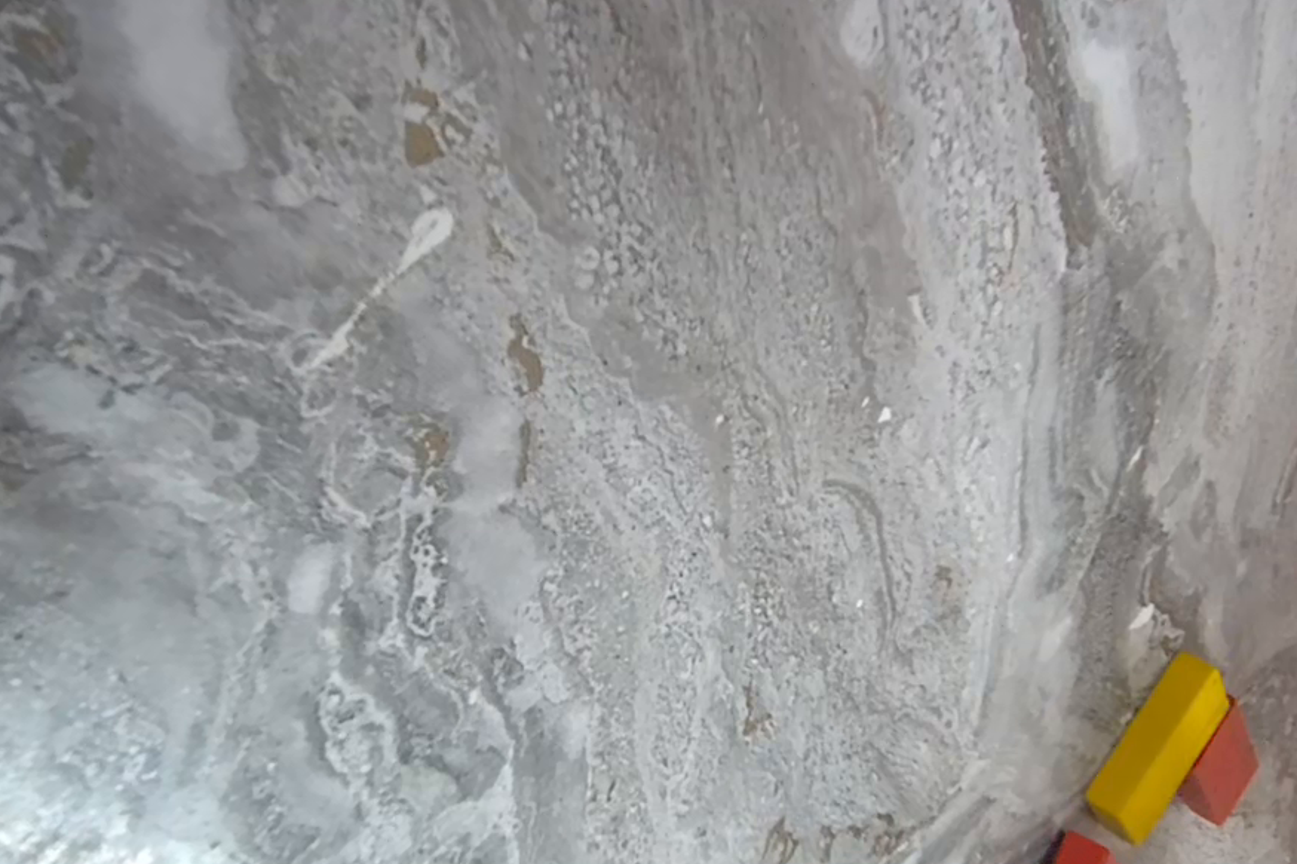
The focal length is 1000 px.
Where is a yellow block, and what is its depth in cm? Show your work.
Position in the image: (1176, 725)
Opposite edges: (1110, 824), (1213, 667)
Size in pixels = sqrt((1213 - 1110)^2 + (824 - 667)^2) = 188 px
Real size ≈ 6.0 cm
Distance from the camera = focal length * real size / size in pixels = 1000 * 6.0 / 188 = 31.9 cm
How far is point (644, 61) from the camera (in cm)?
15.1
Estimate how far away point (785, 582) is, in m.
0.210
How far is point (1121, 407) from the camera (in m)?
0.266
